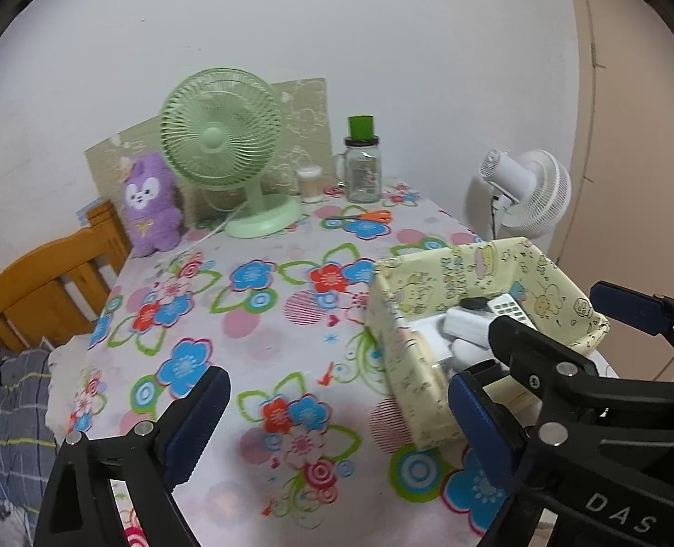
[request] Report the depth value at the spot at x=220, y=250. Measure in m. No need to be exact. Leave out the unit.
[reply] 0.50
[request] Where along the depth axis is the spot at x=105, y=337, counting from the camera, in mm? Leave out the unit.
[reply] 341
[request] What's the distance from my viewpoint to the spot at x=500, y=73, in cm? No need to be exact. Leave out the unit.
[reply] 60
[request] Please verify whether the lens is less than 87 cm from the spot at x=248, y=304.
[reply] Yep.
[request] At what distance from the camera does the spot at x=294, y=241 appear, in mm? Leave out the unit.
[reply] 495
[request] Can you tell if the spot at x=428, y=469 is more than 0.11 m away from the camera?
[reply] Yep.
